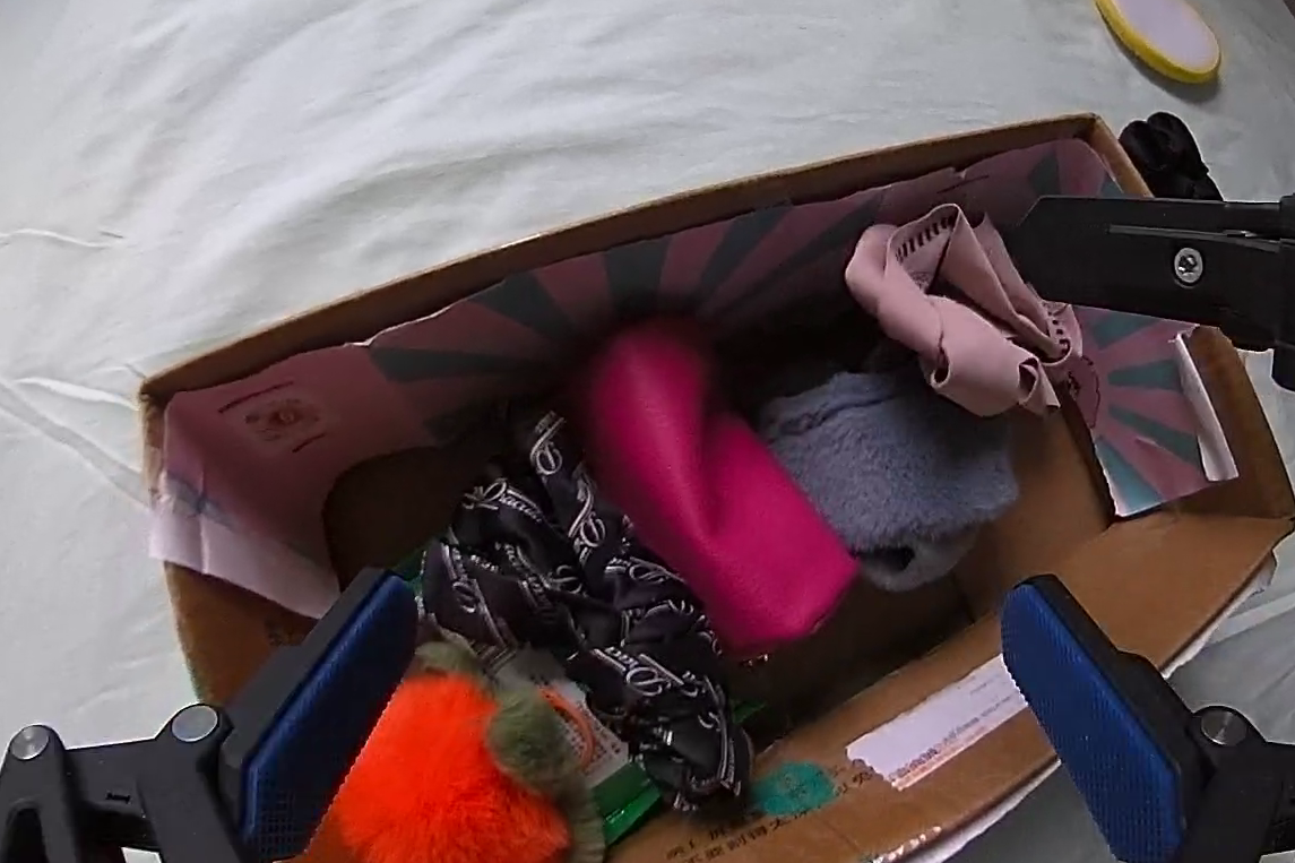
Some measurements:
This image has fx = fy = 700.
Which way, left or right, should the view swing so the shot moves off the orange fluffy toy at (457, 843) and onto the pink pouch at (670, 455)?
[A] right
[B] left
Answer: [A]
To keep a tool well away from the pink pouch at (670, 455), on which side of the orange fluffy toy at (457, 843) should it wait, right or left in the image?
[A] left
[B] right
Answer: [A]
